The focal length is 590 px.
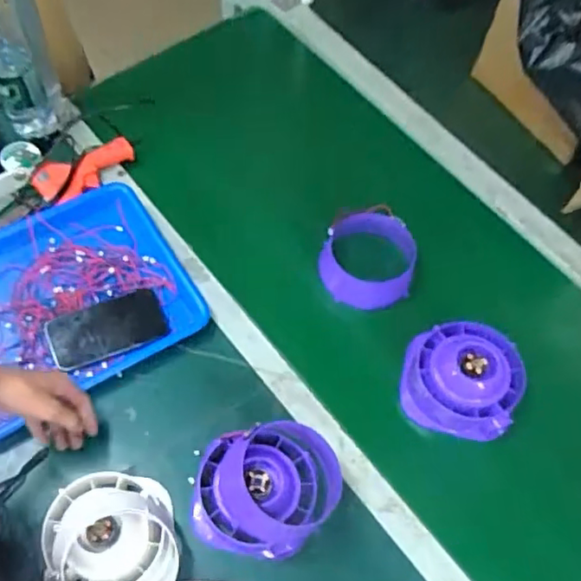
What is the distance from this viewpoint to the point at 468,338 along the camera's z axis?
2.397 feet

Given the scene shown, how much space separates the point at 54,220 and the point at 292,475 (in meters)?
0.462

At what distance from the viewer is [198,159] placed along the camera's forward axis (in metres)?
0.931

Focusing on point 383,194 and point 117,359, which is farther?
point 383,194

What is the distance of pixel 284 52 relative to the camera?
0.983m

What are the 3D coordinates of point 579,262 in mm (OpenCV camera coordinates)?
(394, -30, 869)

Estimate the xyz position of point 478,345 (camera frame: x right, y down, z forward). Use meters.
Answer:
(0.220, 0.070, 0.720)

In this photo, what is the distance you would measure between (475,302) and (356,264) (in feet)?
0.808

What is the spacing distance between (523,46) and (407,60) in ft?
1.450

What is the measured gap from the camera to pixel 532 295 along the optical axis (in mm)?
904

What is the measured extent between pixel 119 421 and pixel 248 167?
453 millimetres

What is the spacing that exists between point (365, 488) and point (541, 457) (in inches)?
13.52

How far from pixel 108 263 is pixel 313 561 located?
1.482 feet

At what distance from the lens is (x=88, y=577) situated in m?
0.542

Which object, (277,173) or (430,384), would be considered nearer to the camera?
(430,384)

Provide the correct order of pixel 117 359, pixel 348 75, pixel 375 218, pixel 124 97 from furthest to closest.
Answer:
1. pixel 348 75
2. pixel 124 97
3. pixel 375 218
4. pixel 117 359

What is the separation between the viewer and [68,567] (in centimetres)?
54.2

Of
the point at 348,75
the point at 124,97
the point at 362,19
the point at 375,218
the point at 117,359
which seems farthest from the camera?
the point at 362,19

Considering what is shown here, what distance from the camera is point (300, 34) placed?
104.8cm

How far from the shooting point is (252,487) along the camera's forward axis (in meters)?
0.593

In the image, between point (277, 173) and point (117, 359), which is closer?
point (117, 359)

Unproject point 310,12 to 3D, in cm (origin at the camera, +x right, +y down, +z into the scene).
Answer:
(2.6, -45.4, 108.8)

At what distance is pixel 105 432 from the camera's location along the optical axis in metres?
0.675
